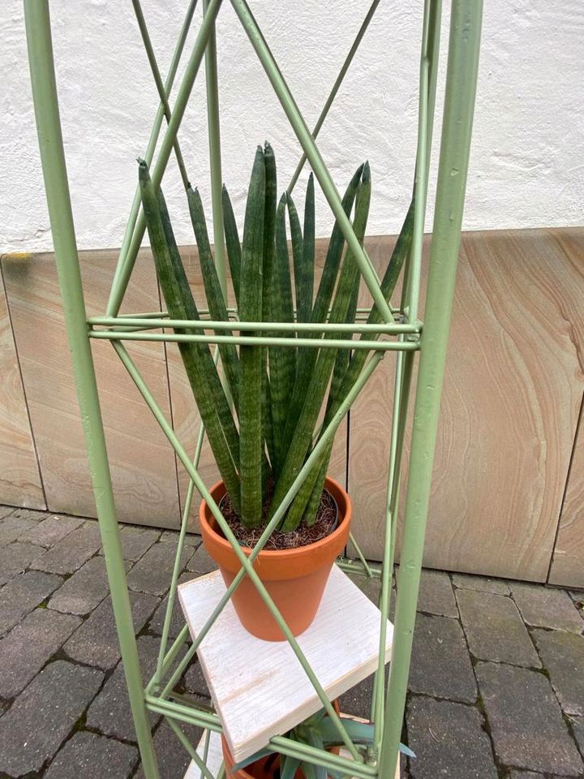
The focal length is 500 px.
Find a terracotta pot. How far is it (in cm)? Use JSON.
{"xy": [280, 570], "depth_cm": 60.8}
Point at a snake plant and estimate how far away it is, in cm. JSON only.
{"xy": [268, 296], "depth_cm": 58.7}
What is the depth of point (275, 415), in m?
0.69
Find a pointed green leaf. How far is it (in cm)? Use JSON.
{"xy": [252, 354], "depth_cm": 56.3}
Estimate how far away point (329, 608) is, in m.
0.73
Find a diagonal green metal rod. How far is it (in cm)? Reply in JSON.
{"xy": [268, 529], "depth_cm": 54.0}
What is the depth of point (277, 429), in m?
0.69
